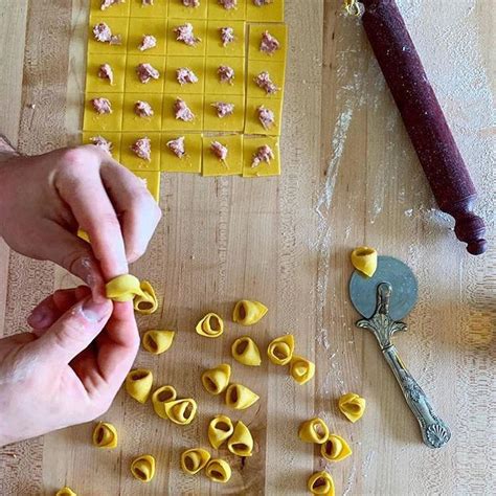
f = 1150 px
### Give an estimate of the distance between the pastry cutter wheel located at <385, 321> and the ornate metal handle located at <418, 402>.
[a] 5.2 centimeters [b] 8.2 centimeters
[b] 8.2 centimeters

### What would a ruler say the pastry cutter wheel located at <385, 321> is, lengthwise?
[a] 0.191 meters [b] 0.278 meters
[a] 0.191 meters

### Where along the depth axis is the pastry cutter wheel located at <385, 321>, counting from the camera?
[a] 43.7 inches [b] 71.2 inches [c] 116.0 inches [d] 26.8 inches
[a] 43.7 inches

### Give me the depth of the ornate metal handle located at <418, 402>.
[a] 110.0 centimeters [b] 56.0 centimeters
[a] 110.0 centimeters

